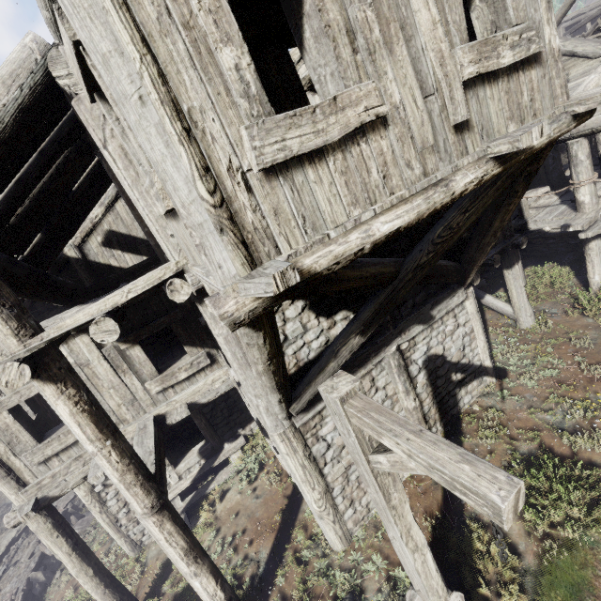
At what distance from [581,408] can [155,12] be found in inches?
336

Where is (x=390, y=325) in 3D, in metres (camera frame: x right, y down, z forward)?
(1.71, 0.47, 5.72)

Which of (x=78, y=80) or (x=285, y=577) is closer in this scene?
(x=78, y=80)

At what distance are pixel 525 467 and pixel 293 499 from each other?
16.7 ft

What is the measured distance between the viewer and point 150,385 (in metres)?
6.48

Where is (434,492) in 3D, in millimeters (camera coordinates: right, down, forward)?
(2668, 3829, 5992)

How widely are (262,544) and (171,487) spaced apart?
12.5 feet

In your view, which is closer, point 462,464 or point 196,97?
point 462,464

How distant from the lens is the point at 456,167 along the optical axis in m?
2.98

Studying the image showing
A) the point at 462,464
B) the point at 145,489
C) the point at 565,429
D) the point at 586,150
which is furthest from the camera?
the point at 586,150

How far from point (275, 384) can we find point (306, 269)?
1.86 m

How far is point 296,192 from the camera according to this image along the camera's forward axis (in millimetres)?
2436

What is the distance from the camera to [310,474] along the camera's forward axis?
532 centimetres

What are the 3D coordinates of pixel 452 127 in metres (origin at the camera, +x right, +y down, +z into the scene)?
(1.54, -1.76, 3.05)

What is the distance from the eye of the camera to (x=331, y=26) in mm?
2365

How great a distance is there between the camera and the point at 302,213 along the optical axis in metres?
2.48

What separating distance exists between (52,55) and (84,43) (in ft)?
7.47

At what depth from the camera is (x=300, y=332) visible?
500 centimetres

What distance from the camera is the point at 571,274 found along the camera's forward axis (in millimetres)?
9258

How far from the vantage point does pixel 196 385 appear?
692cm

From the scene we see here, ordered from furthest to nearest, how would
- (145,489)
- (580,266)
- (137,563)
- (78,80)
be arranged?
(580,266), (137,563), (145,489), (78,80)

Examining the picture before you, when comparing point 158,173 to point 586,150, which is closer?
point 158,173

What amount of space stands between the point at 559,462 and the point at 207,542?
813 cm
